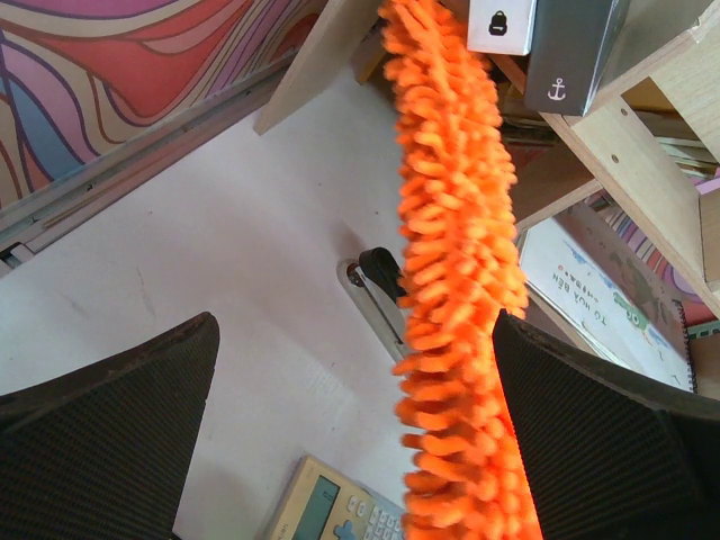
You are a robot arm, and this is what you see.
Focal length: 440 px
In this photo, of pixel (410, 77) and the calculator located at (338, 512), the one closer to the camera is pixel (410, 77).
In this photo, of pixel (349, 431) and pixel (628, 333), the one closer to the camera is pixel (349, 431).
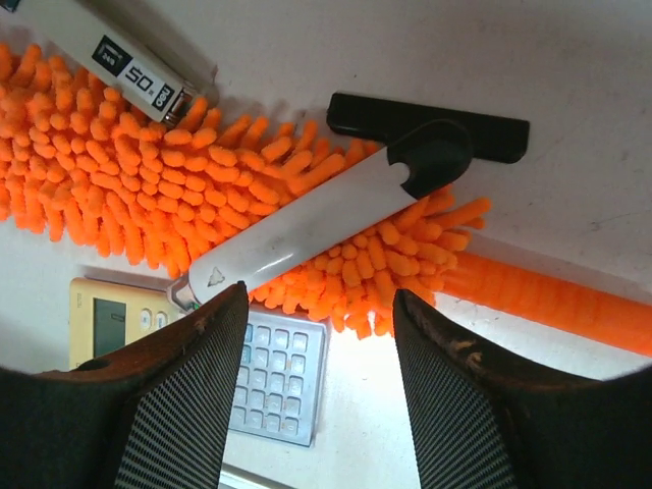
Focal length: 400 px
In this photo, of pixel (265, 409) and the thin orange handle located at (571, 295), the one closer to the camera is the thin orange handle located at (571, 295).
